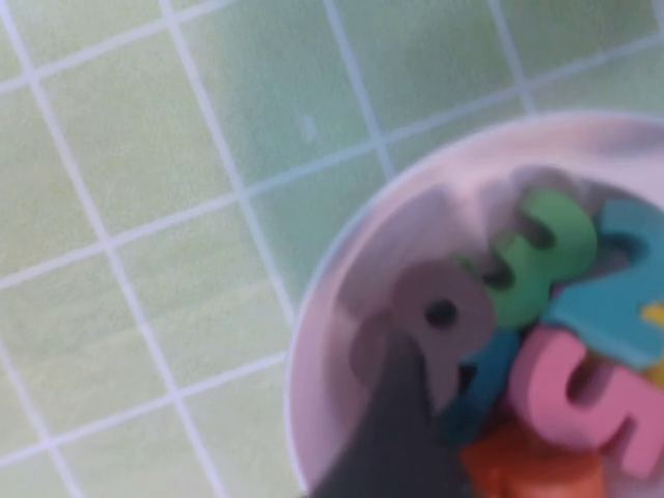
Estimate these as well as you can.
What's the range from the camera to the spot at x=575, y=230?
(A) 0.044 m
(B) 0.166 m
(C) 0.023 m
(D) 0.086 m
B
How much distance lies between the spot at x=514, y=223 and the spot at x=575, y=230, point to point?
0.016 m
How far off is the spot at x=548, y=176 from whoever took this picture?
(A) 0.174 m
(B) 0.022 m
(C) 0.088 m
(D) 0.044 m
A
